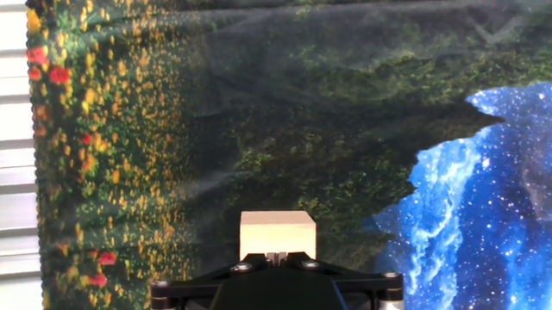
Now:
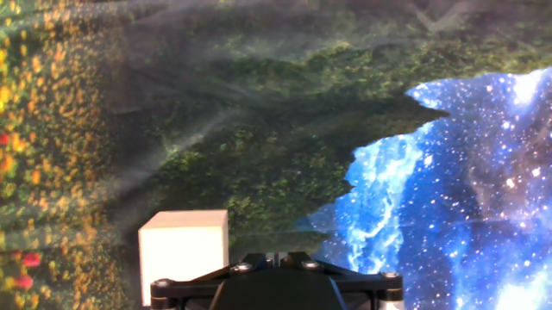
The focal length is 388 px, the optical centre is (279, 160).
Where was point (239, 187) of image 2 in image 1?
[308, 188]
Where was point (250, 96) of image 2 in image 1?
[321, 101]
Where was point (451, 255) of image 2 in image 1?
[506, 254]
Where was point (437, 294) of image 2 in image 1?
[492, 292]
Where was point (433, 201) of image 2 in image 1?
[490, 202]
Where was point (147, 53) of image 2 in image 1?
[227, 60]
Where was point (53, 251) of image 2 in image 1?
[128, 249]
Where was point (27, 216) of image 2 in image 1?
[106, 214]
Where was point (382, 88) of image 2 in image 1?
[444, 94]
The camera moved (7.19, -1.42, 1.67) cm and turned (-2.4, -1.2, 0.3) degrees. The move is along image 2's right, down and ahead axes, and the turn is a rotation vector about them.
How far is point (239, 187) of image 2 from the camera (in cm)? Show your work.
Match in image 1: (308, 188)
Lens distortion: small
Corrected for the turn = (308, 188) rotated by (2.4, 1.2, -0.3) degrees = (316, 172)
Disparity in x = 316 − 239 = 77 px
Pixels from centre = 316 − 279 = 37 px
Depth = (focal length × move right − pixels from centre × move ahead) ÷ disparity = (388 × 7.19 − 37 × 1.67) ÷ 77 = (2789.72 − 61.79) ÷ 77 = 2727.93 ÷ 77 = 35.4 cm
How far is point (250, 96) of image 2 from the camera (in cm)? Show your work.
Match in image 1: (321, 101)
Lens distortion: small
Corrected for the turn = (321, 101) rotated by (2.4, 1.2, -0.3) degrees = (329, 84)
Disparity in x = 329 − 250 = 79 px
Pixels from centre = 329 − 279 = 50 px
Depth = (focal length × move right − pixels from centre × move ahead) ÷ disparity = (388 × 7.19 − 50 × 1.67) ÷ 79 = (2789.72 − 83.5) ÷ 79 = 2706.22 ÷ 79 = 34.3 cm
